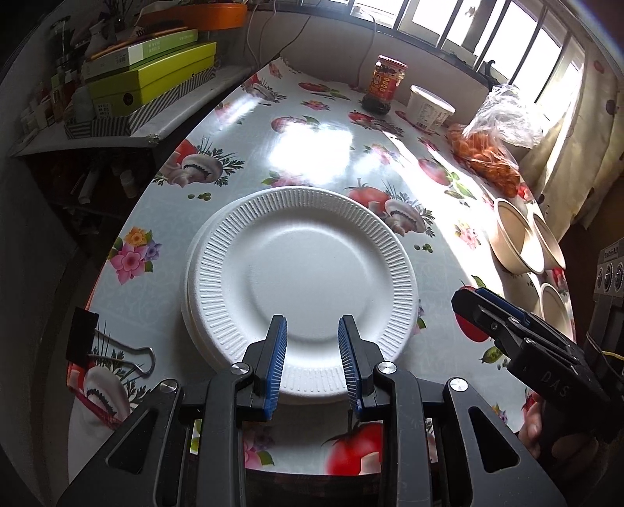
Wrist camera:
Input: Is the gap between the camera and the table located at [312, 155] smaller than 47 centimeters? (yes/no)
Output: Yes.
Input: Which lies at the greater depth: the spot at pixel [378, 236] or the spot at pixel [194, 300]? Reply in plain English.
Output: Comparing the spot at pixel [378, 236] with the spot at pixel [194, 300], the object at greater depth is the spot at pixel [378, 236].
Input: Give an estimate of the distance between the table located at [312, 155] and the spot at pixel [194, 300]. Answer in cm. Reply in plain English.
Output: The real-world distance between the table located at [312, 155] and the spot at pixel [194, 300] is approximately 23.4 centimeters.
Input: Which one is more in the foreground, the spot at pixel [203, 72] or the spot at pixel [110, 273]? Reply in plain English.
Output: Looking at the spot at pixel [203, 72] and the spot at pixel [110, 273], the camera sits closer to the spot at pixel [110, 273].
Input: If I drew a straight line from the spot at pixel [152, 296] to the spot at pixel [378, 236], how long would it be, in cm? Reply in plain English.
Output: The straight-line distance between the spot at pixel [152, 296] and the spot at pixel [378, 236] is 19.9 centimeters.
